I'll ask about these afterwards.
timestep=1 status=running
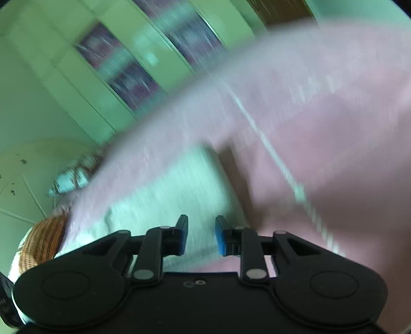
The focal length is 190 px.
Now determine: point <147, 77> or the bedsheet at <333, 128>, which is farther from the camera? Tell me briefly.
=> Point <147, 77> is the more distant one.
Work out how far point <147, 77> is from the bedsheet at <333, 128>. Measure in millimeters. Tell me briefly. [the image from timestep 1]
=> It's about 1802 millimetres.
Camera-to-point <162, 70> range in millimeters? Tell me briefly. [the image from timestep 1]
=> 1584 millimetres or so.
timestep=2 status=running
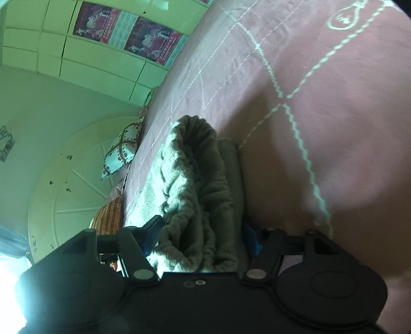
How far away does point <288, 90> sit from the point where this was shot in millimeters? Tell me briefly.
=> Roughly 144 millimetres.
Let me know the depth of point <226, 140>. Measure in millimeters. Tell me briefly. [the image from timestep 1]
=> Close to 301 millimetres.
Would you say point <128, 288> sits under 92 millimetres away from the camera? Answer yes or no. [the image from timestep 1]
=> Yes.
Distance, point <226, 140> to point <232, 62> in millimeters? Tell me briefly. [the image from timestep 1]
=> About 550 millimetres, straight-line.
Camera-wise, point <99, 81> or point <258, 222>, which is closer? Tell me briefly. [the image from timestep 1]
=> Point <258, 222> is in front.
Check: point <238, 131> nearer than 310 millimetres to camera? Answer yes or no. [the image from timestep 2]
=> Yes.
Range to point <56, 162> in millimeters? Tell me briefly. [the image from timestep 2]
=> About 1166 millimetres from the camera.
